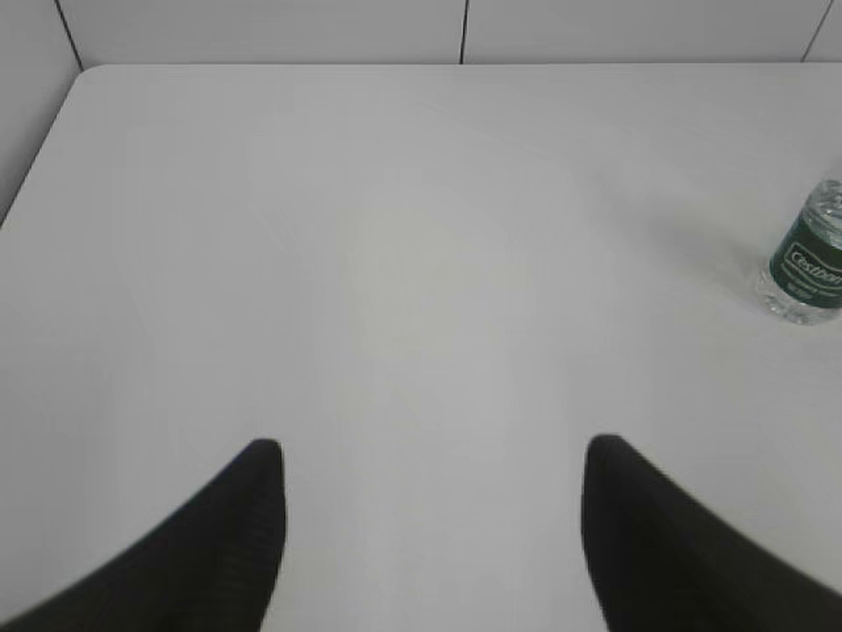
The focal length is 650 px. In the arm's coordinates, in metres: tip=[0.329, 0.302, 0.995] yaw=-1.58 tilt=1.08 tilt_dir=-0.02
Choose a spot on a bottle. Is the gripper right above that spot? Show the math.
Bottle: at (799, 283)
Where the gripper would land: below the picture
Offset right in the picture: about 0.251 m
Offset up in the picture: about 0.238 m
Picture right, in the arm's axes = (cos(yaw), sin(yaw)) = (cos(-1.58), sin(-1.58)) = (-0.009, -1.000)
Picture up, in the arm's axes = (-sin(yaw), cos(yaw)) = (1.000, -0.009)
Move = offset right * picture right + offset up * picture up = 0.251 * (-0.009, -1.000) + 0.238 * (1.000, -0.009) = (0.236, -0.253) m
Target = tip + move = (0.329, 0.302) + (0.236, -0.253) = (0.565, 0.049) m
Distance to move = sqrt(0.236^2 + (-0.253)^2) = 0.346 m
Lined up (within 0.02 m)? 0.346 >= 0.02, so no
